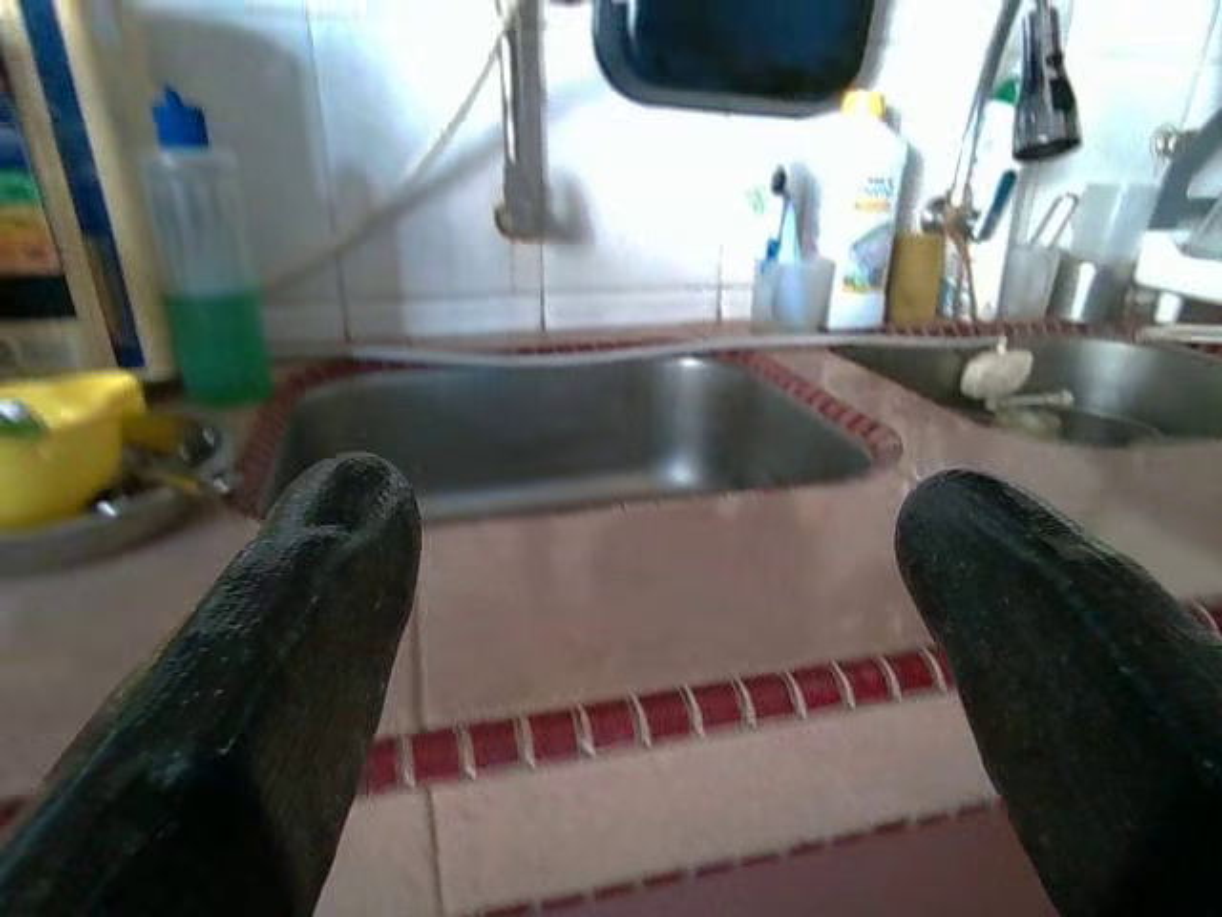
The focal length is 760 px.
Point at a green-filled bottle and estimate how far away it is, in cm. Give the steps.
Location: (197, 268)
Edge pixels: (180, 98), (229, 405)
Size in the image = sqrt((229 - 180)^2 + (405 - 98)^2) = 311 px
Real size ≈ 19.9 cm
Distance from the camera = focal length * real size / size in the image = 760 * 19.9 / 311 = 48.6 cm
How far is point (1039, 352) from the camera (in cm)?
81.8
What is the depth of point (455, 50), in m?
0.652
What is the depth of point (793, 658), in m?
0.287
